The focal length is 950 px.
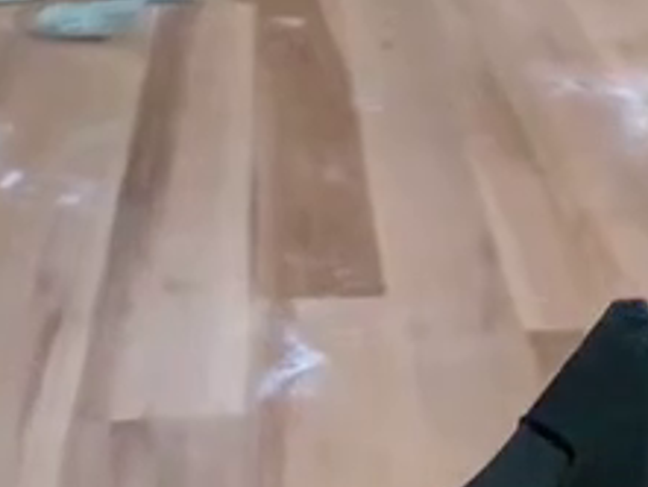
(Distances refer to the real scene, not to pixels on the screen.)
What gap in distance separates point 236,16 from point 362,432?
278 mm

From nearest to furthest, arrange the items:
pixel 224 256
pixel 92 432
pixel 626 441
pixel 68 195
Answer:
pixel 626 441
pixel 92 432
pixel 224 256
pixel 68 195

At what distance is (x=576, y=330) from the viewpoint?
0.317 meters

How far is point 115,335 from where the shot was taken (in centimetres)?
31.0

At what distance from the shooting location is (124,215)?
359mm

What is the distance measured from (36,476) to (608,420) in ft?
0.723

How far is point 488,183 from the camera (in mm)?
386

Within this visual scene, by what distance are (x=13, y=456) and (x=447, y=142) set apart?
210 mm

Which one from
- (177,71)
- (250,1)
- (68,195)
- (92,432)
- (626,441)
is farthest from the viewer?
(250,1)

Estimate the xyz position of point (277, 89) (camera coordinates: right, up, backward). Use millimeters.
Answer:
(-19, 69, -438)

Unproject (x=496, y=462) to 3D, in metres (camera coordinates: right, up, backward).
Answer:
(0.013, -0.016, -0.069)

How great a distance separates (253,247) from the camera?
0.346 meters

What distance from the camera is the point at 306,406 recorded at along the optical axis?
0.288 m

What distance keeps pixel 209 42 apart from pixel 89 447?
0.797 ft

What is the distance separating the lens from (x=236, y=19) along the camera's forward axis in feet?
1.616

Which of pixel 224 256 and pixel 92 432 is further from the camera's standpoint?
pixel 224 256

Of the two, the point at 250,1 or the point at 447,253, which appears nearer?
the point at 447,253

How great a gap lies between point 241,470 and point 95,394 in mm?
50

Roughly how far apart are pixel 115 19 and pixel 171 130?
0.331ft

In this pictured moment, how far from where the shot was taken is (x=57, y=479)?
0.879 feet

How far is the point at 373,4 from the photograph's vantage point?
52.0cm

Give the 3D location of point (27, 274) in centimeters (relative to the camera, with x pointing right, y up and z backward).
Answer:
(-8.8, -0.9, -33.1)

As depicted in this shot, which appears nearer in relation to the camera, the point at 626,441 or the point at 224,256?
the point at 626,441
